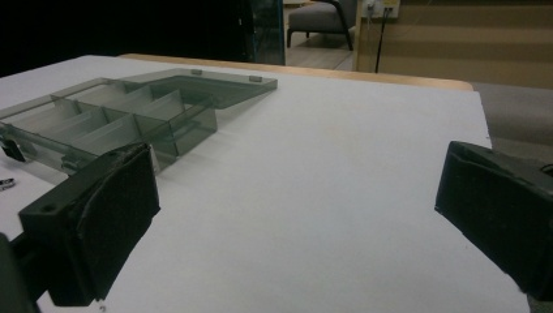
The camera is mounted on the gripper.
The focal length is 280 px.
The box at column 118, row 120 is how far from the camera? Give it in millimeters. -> around 257mm
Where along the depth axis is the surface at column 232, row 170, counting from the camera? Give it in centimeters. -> around 25.4cm
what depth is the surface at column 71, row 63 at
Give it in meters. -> around 0.635m
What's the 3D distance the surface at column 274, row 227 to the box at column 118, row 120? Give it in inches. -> around 6.9in
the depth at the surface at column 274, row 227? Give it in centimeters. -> around 19.4cm
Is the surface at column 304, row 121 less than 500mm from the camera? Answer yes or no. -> yes
